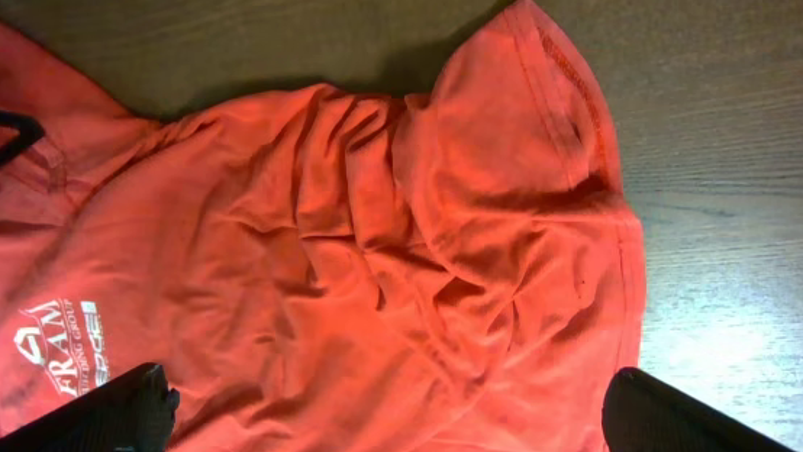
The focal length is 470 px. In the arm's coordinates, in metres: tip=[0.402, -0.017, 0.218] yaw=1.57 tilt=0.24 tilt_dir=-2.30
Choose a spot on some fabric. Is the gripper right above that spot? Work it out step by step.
Fabric: pixel (360, 254)
Spot straight below the gripper: (447, 189)
Gap right in the image ≈ -0.056 m
Gap up in the image ≈ -0.048 m
Image right, in the arm's axes = (cos(yaw), sin(yaw)) = (cos(1.57), sin(1.57)) = (0.001, 1.000)
Image up, in the arm's axes = (-sin(yaw), cos(yaw)) = (-1.000, 0.001)
Move = gap right × image right + gap up × image up = -0.056 × (0.001, 1.000) + (-0.048) × (-1.000, 0.001) = (0.048, -0.056) m
Target = tip + move = (0.402, -0.017) + (0.048, -0.056) = (0.450, -0.073) m
Length of the move = √(0.048² + (-0.056)²) = 0.074 m
Lined up (within 0.02 m)? 0.074 ≥ 0.02, so no
